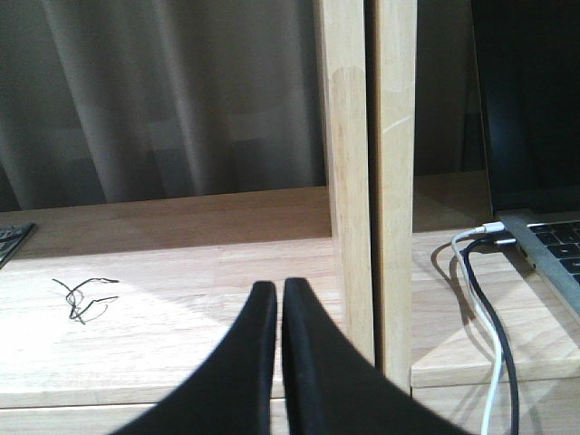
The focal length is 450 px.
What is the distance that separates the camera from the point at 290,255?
43.7cm

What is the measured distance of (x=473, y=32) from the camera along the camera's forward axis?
0.434 metres

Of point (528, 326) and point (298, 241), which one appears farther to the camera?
point (298, 241)

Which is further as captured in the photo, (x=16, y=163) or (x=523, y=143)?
(x=16, y=163)

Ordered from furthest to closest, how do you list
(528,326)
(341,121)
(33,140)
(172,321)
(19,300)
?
(33,140)
(19,300)
(172,321)
(528,326)
(341,121)

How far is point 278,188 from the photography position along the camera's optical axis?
0.660 m

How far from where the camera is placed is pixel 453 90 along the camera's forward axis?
57.8 cm

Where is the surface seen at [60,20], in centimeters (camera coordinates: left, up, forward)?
(27.2, 22.1, 56.1)

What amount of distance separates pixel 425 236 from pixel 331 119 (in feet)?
0.842

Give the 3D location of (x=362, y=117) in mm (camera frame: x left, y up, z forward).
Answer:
(-41, 40, 222)

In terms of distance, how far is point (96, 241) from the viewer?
1.676 ft

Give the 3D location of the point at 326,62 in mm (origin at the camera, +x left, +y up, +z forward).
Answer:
(-22, 64, 211)

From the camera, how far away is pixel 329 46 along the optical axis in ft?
0.675

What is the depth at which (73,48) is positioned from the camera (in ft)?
1.893

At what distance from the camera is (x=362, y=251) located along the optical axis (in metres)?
0.255

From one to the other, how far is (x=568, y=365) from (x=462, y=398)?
0.071 m

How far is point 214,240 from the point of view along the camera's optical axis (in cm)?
48.2

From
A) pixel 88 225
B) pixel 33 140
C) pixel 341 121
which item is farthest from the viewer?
pixel 33 140

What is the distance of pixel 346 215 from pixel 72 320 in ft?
0.892

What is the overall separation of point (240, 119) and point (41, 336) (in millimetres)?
365

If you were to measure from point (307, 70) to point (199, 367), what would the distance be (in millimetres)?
554

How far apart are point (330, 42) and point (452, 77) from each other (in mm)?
422
